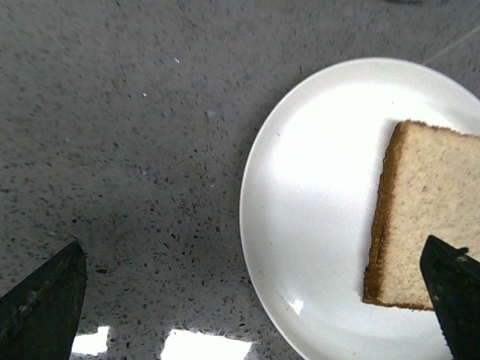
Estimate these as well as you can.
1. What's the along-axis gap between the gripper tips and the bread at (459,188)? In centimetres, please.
About 11.9 cm.
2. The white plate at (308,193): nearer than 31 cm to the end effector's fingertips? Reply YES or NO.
YES.
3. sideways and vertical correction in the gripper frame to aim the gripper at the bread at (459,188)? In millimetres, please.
134 mm to the right; 53 mm down.
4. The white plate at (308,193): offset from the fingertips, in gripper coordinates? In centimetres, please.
4.6 cm to the right; 5.5 cm down; 11.7 cm forward.
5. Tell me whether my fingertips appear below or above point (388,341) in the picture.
Above.
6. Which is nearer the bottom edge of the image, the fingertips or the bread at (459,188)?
The fingertips.
